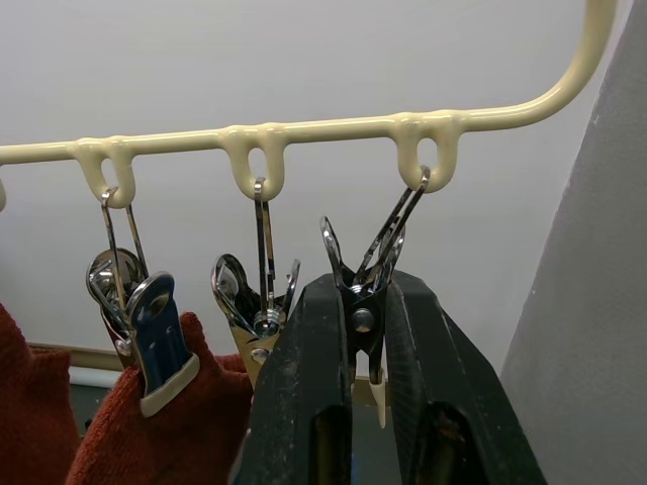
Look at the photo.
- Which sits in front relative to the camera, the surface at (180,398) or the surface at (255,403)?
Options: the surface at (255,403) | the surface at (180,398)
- the surface at (255,403)
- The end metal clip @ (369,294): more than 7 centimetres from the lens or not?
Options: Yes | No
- Yes
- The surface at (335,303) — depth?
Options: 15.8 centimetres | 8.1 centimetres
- 8.1 centimetres
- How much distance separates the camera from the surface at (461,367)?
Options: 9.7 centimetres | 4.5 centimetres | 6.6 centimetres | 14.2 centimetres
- 6.6 centimetres
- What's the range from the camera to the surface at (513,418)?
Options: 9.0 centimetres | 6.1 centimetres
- 6.1 centimetres
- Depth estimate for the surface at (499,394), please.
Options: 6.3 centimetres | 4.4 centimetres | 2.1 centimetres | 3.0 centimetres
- 6.3 centimetres
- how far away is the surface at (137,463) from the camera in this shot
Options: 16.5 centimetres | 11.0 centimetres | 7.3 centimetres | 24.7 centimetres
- 11.0 centimetres
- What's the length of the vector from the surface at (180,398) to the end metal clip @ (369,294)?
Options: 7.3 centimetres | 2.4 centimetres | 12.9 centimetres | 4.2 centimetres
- 7.3 centimetres
